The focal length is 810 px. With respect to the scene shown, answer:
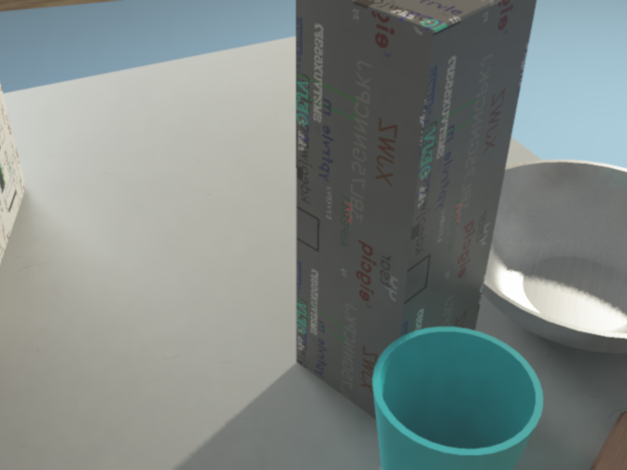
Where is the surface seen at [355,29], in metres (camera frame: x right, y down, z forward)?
(0.016, -0.080, 0.314)

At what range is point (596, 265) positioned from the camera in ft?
1.73

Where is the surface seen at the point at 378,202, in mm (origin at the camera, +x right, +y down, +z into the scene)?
(28, -14, 350)

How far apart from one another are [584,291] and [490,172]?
6.69 inches

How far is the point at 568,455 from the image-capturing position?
41.2cm

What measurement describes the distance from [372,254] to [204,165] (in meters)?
0.28

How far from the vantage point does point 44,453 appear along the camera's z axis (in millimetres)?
409

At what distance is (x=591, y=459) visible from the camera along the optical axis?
41.0 cm

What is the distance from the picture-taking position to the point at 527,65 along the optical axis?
7.632ft

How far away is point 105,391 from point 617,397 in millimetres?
278

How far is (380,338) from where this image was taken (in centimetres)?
39.3

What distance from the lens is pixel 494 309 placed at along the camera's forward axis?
498 millimetres

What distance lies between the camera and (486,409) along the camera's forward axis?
37.7cm

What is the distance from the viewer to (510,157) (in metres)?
0.64

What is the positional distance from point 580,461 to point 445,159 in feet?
0.59

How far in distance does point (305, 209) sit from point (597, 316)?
0.21 meters

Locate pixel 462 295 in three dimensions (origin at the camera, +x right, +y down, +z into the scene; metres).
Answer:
(0.076, 0.031, 0.414)
